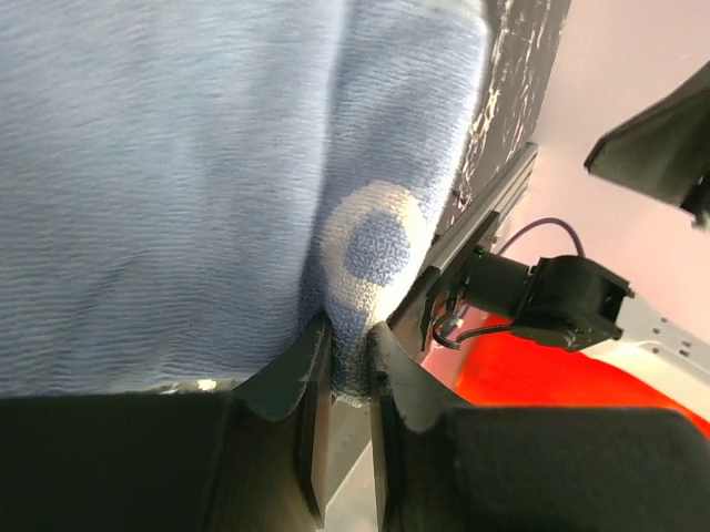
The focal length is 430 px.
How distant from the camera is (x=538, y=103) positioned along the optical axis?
556 millimetres

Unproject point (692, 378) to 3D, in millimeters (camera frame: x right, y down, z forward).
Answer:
(299, 96, 380)

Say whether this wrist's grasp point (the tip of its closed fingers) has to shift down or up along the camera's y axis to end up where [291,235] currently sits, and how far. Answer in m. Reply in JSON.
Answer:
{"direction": "up", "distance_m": 0.030}

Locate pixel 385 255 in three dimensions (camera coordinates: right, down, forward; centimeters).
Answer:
(0.8, -0.4, 12.7)

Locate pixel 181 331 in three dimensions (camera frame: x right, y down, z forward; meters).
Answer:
(-0.049, 0.017, 0.120)

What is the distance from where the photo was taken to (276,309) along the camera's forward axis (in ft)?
0.45

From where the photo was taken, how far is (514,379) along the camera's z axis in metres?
0.62

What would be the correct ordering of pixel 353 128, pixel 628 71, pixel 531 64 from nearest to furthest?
pixel 353 128
pixel 531 64
pixel 628 71

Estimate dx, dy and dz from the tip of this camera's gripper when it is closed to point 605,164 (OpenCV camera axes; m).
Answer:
(0.101, -0.061, 0.021)

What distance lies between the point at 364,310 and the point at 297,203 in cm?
3.8

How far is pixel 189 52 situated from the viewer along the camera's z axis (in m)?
0.10

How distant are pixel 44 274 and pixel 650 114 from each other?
0.670 feet

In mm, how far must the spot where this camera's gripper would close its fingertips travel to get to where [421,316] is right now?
255

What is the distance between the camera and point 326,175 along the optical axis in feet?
0.43

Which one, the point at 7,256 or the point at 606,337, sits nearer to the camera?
the point at 7,256

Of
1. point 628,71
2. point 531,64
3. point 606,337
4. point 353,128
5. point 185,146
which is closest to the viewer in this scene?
point 185,146

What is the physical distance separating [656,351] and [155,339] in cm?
42.6

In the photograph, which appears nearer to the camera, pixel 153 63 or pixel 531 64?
pixel 153 63

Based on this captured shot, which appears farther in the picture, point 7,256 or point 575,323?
point 575,323

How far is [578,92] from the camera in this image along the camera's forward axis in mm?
594

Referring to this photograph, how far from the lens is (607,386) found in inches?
23.62

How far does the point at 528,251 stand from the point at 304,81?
716 mm

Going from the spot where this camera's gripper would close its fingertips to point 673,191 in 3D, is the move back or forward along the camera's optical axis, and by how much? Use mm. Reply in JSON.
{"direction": "forward", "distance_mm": 45}

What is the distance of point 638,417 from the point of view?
0.03 m

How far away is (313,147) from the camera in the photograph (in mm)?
126
